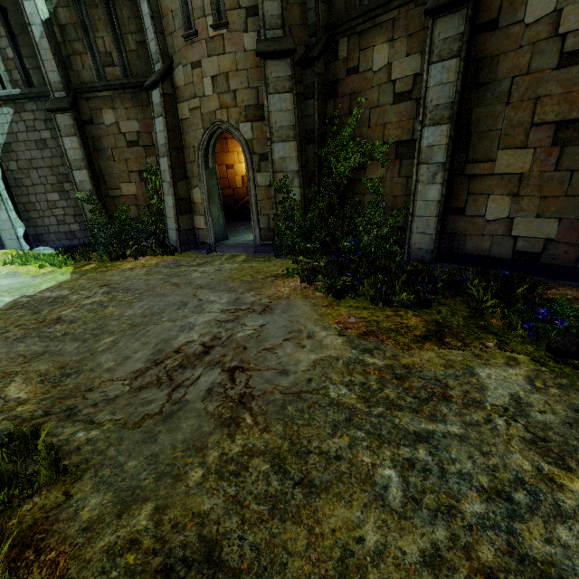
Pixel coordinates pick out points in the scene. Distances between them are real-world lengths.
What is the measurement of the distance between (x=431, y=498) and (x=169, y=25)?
1222cm

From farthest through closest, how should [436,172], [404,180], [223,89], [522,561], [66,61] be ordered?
[66,61]
[223,89]
[404,180]
[436,172]
[522,561]

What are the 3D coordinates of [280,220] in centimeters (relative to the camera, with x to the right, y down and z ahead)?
(-28, -203, 848)

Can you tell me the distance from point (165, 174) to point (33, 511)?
9867 mm

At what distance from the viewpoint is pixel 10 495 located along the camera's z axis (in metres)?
2.24

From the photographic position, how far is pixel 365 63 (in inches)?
292

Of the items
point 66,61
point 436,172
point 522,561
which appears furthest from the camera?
point 66,61

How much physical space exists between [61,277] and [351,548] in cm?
1025

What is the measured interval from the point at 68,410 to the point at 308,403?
2.77m

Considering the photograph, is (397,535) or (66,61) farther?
(66,61)

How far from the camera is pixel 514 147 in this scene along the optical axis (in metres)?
5.82

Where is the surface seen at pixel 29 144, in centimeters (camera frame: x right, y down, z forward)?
(-1002, -560, 1116)

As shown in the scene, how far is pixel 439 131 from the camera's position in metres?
6.21

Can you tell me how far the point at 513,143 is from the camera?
5.82 meters

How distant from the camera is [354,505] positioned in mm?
2336

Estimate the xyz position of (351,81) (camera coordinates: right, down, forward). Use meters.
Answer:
(1.67, -5.59, 7.79)

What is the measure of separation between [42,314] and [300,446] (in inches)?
255

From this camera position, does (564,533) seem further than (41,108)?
No

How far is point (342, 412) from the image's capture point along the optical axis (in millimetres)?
3184

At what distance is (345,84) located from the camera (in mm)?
7930

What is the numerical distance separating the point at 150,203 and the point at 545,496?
1334cm

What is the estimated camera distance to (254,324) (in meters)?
5.15

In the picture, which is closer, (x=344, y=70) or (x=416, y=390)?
(x=416, y=390)
